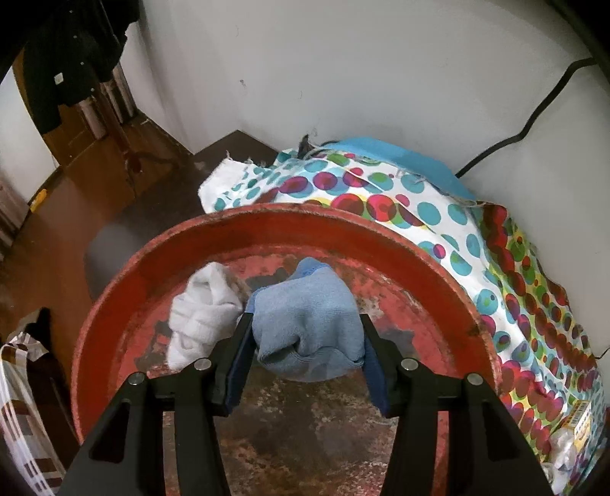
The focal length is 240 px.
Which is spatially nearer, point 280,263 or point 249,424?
point 249,424

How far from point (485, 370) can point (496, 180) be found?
20.0 centimetres

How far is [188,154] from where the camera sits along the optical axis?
1031 mm

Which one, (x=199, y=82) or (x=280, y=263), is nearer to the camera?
(x=280, y=263)

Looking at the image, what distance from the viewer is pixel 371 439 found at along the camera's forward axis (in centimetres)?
12.7

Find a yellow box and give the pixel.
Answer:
(577, 424)

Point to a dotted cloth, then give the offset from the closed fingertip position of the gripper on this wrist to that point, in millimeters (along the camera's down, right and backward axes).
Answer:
[431,213], offset (-77, 111, -55)

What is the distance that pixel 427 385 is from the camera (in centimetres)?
6.1

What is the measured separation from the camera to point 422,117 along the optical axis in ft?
0.688

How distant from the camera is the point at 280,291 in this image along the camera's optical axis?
114 millimetres

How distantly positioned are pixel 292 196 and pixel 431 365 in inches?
7.24

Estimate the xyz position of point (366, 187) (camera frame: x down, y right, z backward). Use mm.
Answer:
(-63, 54, -196)

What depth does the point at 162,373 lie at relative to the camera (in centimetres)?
14.2

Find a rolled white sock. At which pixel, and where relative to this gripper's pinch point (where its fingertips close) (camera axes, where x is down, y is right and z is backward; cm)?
[201, 316], offset (-0.2, -6.3, 0.0)

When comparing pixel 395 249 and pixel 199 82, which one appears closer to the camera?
pixel 395 249

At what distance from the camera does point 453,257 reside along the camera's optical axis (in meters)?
0.168

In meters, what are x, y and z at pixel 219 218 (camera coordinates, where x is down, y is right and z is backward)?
(-0.030, -0.063, -0.164)

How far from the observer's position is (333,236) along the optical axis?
0.586 feet

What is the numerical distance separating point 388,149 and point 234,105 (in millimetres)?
438

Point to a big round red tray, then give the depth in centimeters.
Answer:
[126,275], 14.1 centimeters

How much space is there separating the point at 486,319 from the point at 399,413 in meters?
0.152
